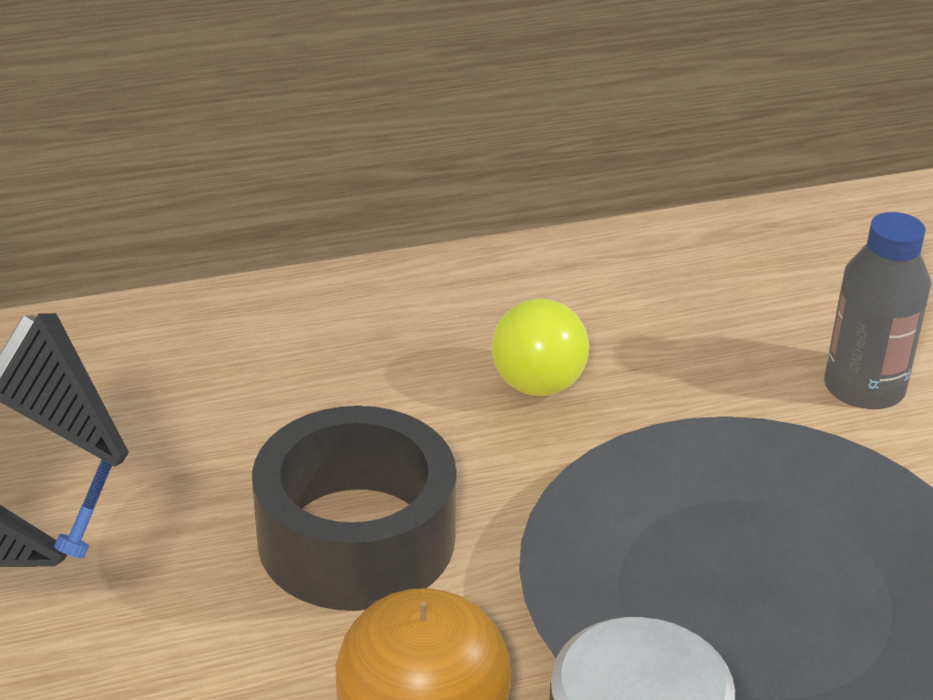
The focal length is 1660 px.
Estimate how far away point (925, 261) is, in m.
1.097
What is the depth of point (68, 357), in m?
0.613
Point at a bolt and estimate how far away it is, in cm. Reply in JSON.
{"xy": [74, 539], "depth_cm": 61.8}
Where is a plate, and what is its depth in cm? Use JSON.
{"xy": [745, 554], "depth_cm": 87.2}
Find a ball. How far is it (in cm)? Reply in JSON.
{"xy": [540, 347], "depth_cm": 94.2}
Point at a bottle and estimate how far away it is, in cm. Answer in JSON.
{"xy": [879, 315], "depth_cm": 93.4}
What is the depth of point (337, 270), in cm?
107.8
